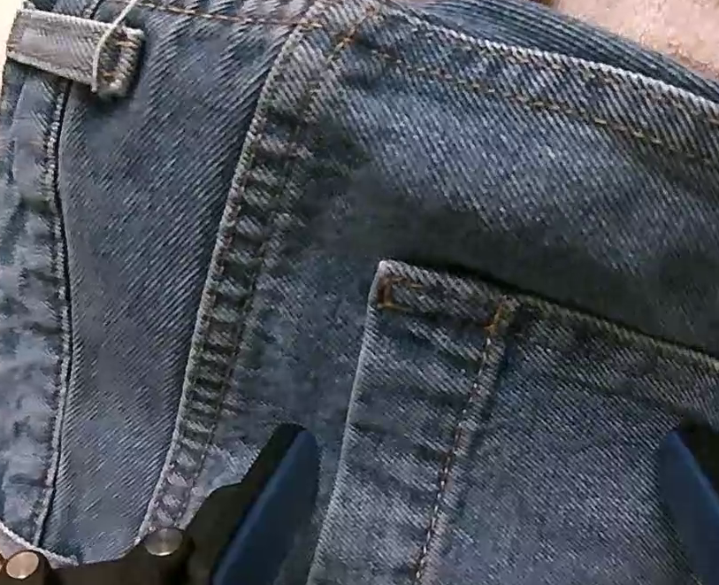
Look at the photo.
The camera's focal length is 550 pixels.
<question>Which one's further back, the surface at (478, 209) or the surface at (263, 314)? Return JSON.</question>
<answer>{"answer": "surface at (263, 314)"}</answer>
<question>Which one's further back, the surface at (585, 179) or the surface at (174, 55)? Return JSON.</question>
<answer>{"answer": "surface at (174, 55)"}</answer>
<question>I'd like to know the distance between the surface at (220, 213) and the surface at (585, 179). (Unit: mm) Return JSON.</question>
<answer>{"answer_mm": 75}</answer>
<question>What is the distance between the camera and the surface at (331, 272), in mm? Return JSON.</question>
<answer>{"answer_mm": 113}</answer>
